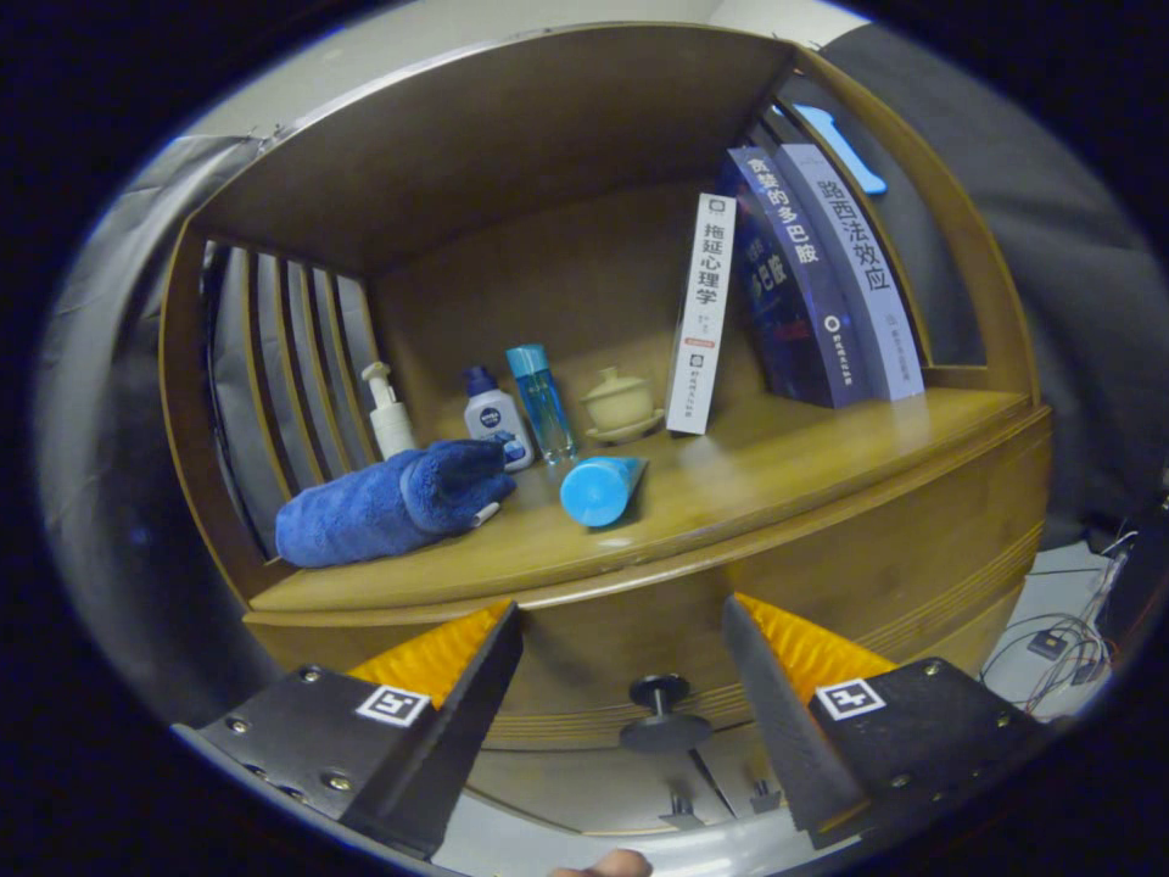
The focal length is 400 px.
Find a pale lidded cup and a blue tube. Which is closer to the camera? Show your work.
Pale lidded cup: pixel (619, 402), depth: about 38.3 cm
Blue tube: pixel (602, 489), depth: about 17.2 cm
Depths: 17.2 < 38.3
Closer to the camera: blue tube
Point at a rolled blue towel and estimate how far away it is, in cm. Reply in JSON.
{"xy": [392, 502], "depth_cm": 20.0}
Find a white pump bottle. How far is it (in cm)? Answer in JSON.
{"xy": [389, 412], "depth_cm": 38.4}
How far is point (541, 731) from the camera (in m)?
0.148
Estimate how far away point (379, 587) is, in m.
0.170
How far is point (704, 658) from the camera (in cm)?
14.3
